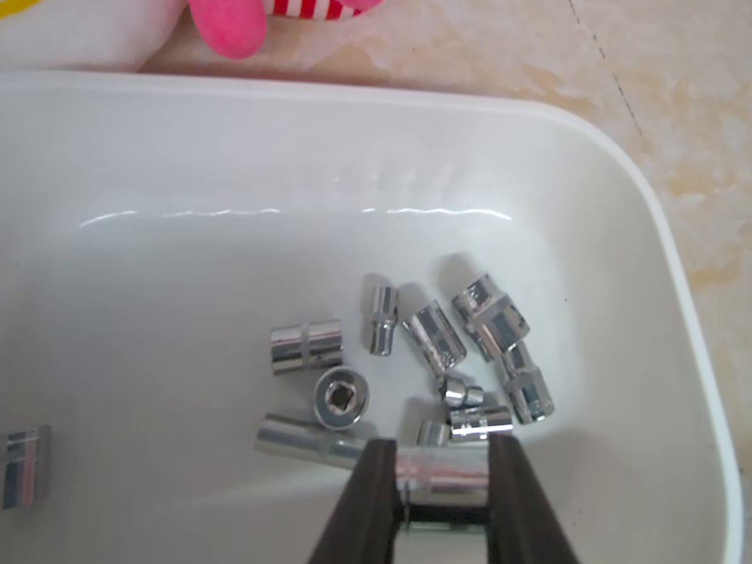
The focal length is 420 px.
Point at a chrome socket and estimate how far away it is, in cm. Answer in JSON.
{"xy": [304, 346], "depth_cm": 16.2}
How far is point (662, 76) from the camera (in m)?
0.282
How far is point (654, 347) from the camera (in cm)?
15.4
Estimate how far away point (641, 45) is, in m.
0.287
